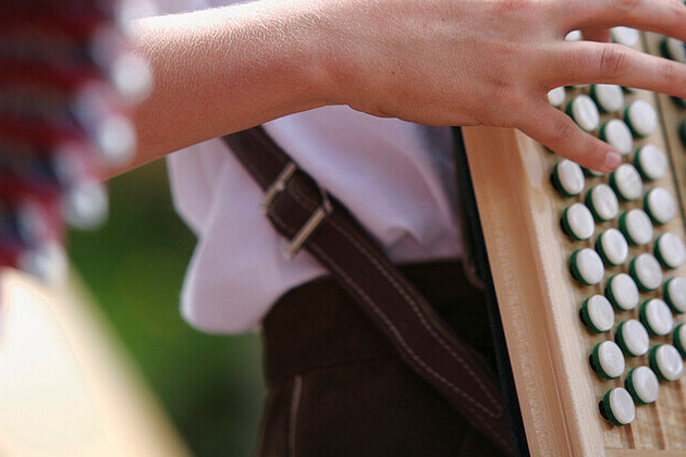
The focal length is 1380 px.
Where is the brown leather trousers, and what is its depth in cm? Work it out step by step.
Location: (365, 377)
Edges: (269, 394), (491, 353)
Size in pixels = sqrt((491 - 269)^2 + (394 - 353)^2) = 226 px
Real size ≈ 10.9 cm
Depth = focal length * real size / size in pixels = 1380 * 10.9 / 226 = 66.6 cm
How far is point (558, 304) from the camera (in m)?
0.58
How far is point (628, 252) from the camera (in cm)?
63.2
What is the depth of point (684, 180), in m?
0.67
